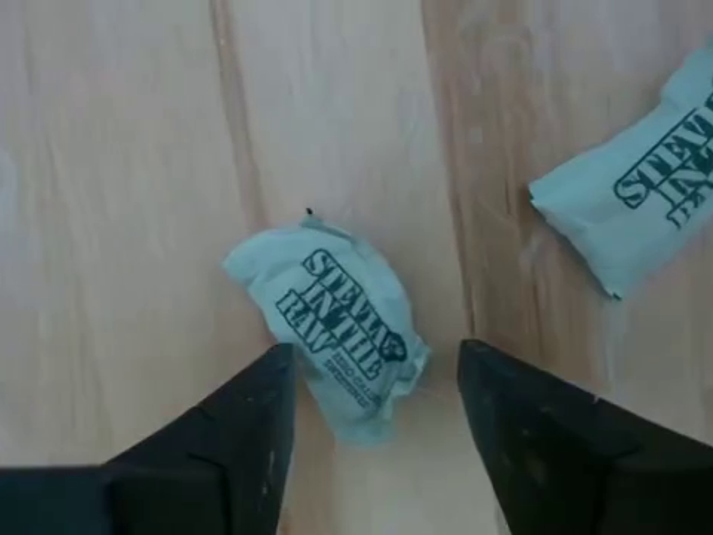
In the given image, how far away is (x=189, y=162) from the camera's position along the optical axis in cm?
10.9

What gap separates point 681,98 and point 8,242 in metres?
0.152

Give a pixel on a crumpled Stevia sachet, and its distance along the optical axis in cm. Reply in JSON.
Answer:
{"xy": [334, 323], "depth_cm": 10.5}

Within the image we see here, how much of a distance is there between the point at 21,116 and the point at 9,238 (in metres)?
0.030

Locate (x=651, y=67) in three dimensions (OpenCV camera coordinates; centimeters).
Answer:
(5.9, -4.0, 9.9)

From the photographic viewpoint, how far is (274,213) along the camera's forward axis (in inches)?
4.26

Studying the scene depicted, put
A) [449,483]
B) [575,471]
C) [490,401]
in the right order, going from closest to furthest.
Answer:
[575,471] < [490,401] < [449,483]

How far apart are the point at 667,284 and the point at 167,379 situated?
11.4cm

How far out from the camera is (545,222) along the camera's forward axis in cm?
10.3

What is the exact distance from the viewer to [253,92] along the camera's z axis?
0.348ft

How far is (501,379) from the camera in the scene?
0.087 metres

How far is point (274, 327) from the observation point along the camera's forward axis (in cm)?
10.7

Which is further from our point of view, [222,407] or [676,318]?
[676,318]

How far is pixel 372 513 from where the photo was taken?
0.113m

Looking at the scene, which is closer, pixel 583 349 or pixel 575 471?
pixel 575 471

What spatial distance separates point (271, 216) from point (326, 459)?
2.30 inches

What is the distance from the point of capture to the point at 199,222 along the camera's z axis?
110mm

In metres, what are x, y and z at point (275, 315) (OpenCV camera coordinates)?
(-0.018, 0.011, 0.107)
